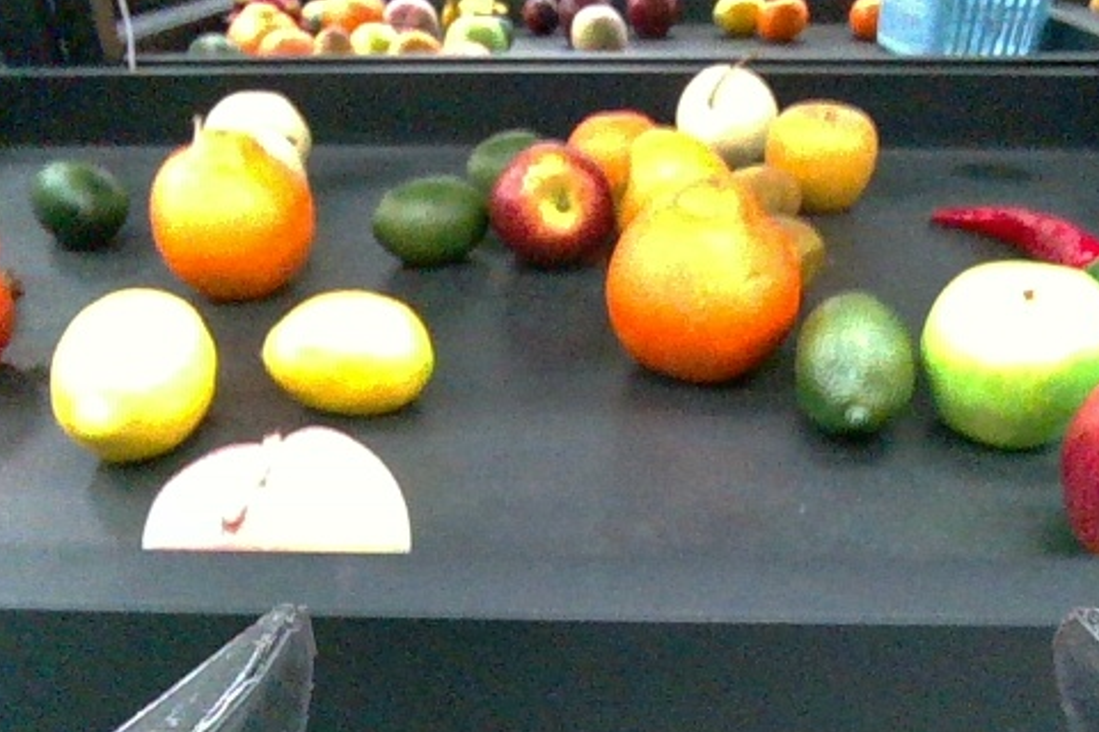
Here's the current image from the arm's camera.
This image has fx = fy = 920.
Tell me the width of the rounder yellow fruit in the real world.
A) 0.068 m
B) 0.035 m
=> A
How wide is the lemon from the gripper's point of view?
A) 0.082 m
B) 0.010 m
C) 0.040 m
D) 0.020 m
=> A
Depth reading at the shelf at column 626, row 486?
A) 0.403 m
B) 0.197 m
=> A
